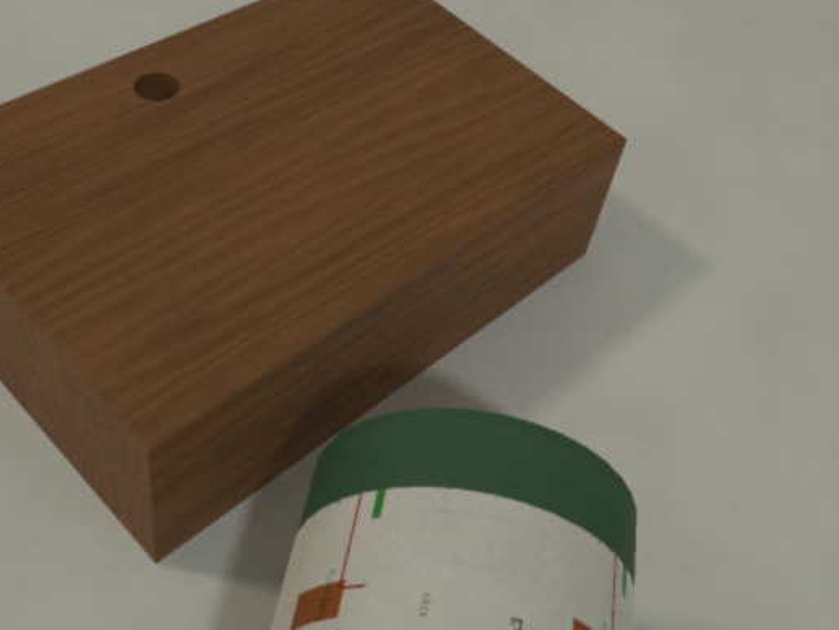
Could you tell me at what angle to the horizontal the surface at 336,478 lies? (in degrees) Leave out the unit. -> 56
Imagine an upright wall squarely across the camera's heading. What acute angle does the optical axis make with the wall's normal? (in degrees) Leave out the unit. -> 50
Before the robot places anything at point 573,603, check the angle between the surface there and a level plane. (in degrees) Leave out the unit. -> 29
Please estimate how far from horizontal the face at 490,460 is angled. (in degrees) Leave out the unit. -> 4
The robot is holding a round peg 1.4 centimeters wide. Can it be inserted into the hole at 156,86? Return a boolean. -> False
